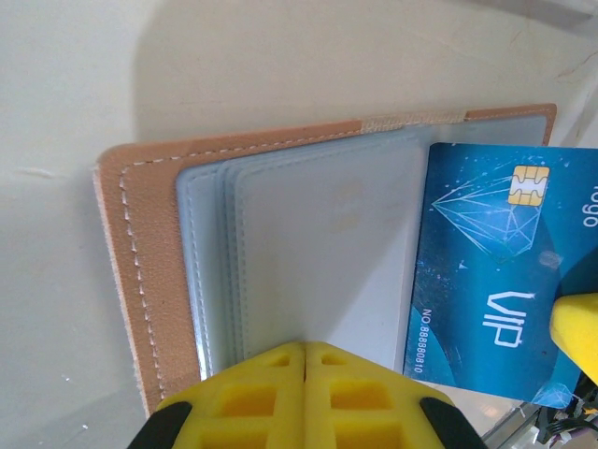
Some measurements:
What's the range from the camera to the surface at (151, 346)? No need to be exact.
About 7 cm.
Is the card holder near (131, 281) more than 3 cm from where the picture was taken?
Yes.
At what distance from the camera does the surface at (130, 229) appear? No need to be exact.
About 6 cm.
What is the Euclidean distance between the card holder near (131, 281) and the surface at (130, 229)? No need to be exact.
About 1 cm.
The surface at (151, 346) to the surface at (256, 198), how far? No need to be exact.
About 4 cm.
